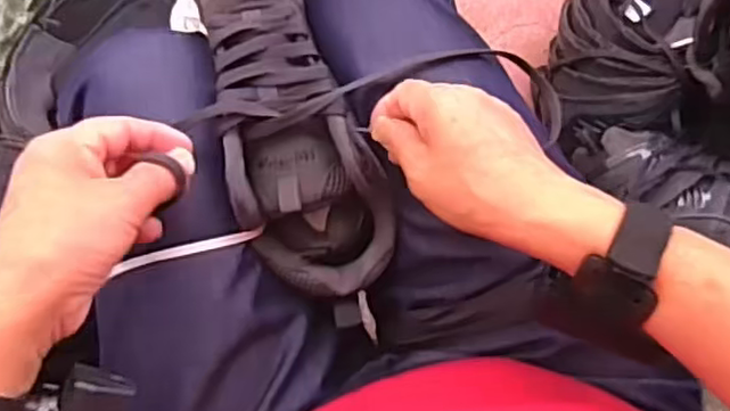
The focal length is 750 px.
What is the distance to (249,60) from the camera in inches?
16.59

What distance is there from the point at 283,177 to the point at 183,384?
128mm

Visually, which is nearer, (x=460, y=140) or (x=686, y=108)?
(x=460, y=140)

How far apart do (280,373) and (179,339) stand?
0.06 m

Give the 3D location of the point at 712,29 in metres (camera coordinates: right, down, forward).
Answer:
(0.338, -0.171, 0.691)

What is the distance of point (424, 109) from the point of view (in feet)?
1.21

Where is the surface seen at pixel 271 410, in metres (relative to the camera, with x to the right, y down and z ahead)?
(-0.052, 0.116, 0.441)

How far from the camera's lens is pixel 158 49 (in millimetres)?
453

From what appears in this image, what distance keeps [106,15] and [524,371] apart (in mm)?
532

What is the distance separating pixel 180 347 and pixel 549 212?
0.23 m

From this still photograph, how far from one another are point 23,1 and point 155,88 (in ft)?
1.31

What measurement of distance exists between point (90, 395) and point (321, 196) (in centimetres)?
15.6

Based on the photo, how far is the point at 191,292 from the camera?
442mm

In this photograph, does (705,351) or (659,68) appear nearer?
(705,351)

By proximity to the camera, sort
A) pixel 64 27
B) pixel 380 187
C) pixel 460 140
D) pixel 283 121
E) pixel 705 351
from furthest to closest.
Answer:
pixel 64 27
pixel 380 187
pixel 283 121
pixel 460 140
pixel 705 351

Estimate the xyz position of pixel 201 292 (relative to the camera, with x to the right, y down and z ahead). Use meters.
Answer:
(-0.092, 0.048, 0.441)

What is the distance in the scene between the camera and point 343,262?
0.46 meters

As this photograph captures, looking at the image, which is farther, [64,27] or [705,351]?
[64,27]

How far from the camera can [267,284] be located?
45.7cm

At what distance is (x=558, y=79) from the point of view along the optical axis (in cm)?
77.2

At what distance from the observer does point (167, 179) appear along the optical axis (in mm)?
380

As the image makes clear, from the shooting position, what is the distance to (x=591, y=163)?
706 millimetres

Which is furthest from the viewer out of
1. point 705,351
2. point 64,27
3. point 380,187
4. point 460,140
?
point 64,27
